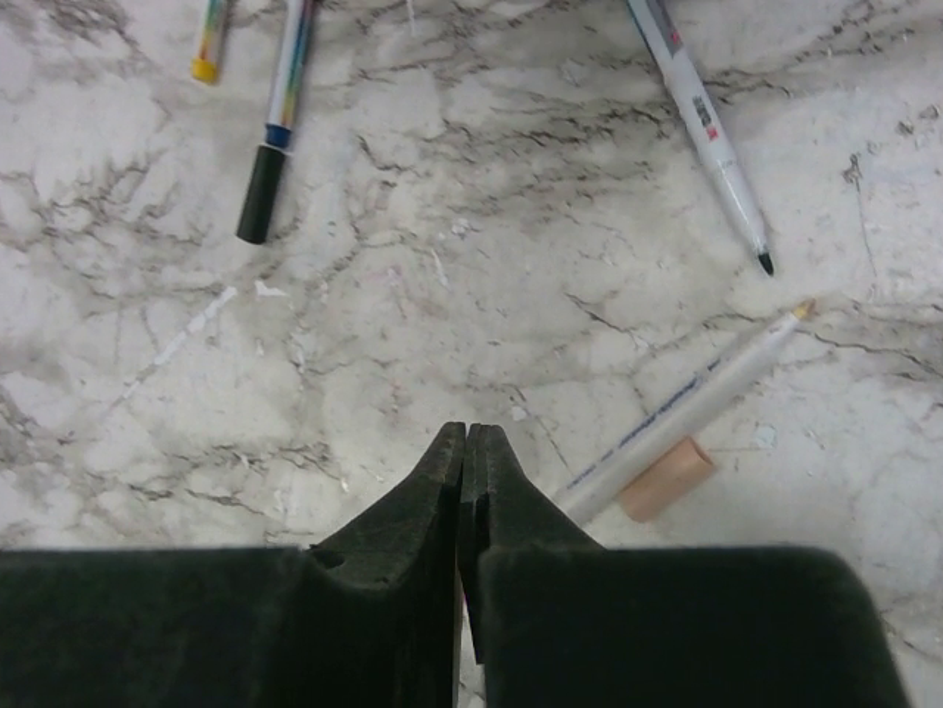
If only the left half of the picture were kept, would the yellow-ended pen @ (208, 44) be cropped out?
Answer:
no
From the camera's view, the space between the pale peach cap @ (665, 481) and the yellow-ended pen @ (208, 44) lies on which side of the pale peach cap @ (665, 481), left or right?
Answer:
left
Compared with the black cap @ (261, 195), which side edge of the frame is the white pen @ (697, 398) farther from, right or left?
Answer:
left
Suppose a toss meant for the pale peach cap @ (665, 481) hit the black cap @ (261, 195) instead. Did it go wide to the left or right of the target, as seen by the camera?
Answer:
left
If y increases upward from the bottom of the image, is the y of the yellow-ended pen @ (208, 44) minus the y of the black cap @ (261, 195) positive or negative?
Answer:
positive
